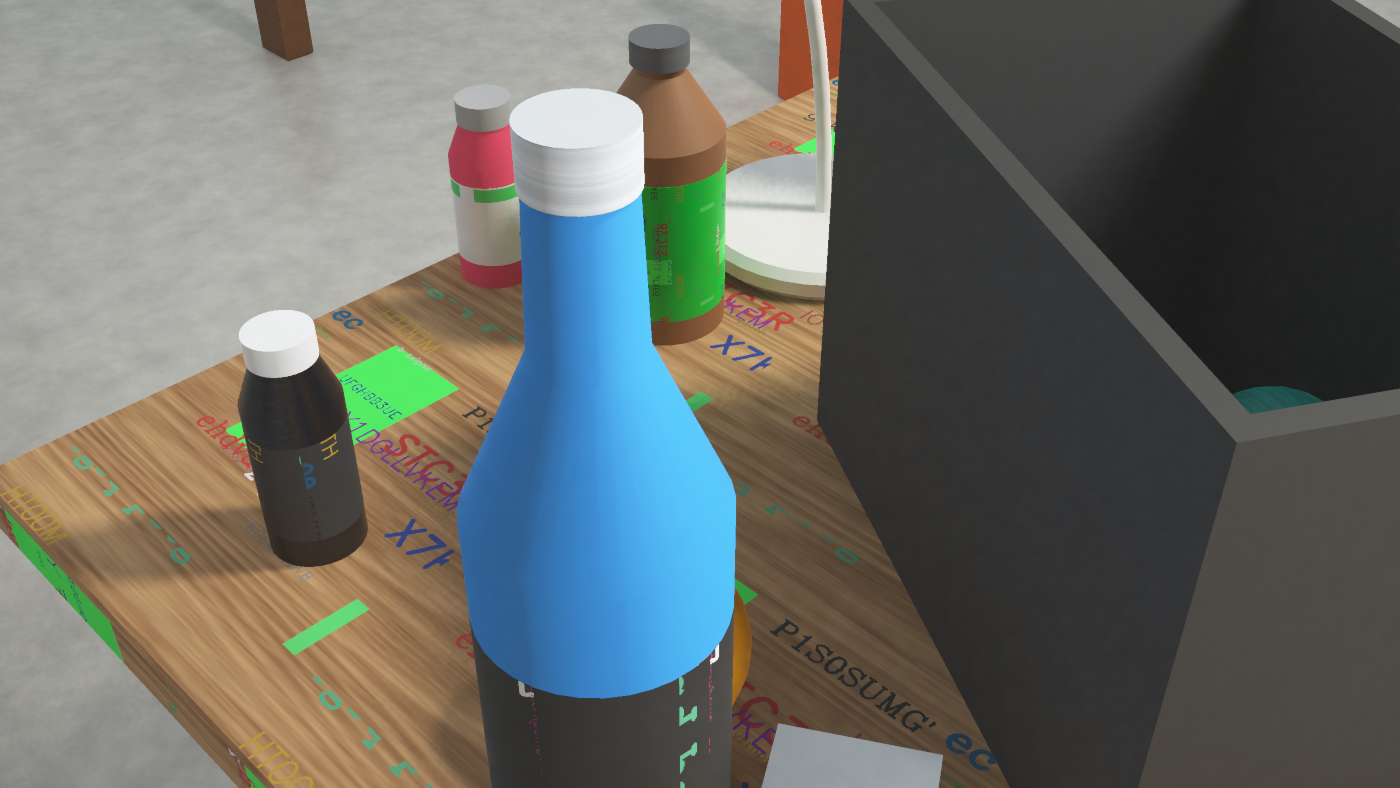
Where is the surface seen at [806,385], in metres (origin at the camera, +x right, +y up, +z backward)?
(0.055, 0.004, -0.752)

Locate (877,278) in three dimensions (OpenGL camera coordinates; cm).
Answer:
(7.4, 4.8, -60.9)

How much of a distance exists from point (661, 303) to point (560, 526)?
40.8cm

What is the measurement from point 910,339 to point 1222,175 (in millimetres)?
210

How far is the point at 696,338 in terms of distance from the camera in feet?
2.57

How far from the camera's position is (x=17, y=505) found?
0.68 meters

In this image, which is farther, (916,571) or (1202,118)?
(1202,118)

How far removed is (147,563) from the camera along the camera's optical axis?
64.6 centimetres

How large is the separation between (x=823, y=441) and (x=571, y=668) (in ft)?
1.15

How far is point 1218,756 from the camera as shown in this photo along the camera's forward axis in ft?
1.47

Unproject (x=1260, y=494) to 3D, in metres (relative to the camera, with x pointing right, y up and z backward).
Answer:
(0.146, -0.026, -0.379)

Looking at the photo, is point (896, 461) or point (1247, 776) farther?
point (896, 461)

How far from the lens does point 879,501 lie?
25.64 inches

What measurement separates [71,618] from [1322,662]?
59.72 inches

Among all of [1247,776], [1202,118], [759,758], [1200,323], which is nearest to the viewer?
[1247,776]

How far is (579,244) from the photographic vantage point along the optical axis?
1.089ft

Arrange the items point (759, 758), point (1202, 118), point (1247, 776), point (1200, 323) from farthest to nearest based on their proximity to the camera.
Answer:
point (1200, 323) → point (1202, 118) → point (759, 758) → point (1247, 776)

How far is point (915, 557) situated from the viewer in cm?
61.5

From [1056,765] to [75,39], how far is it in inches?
114.22

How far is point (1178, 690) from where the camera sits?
422 millimetres

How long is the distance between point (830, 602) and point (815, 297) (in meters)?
0.23

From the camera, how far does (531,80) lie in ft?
9.09

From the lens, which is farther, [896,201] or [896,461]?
[896,461]
